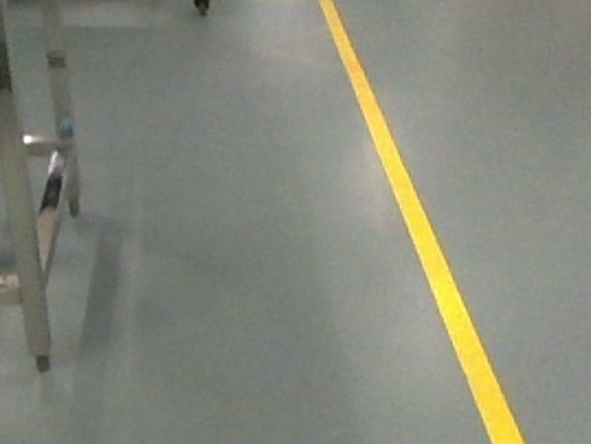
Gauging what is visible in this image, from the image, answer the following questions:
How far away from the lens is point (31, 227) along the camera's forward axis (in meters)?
1.445

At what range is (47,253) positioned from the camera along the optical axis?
162.7 centimetres

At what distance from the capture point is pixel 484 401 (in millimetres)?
1587

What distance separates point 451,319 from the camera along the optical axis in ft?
5.903

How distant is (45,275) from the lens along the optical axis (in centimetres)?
158.5

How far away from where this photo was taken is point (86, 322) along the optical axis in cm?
174.0
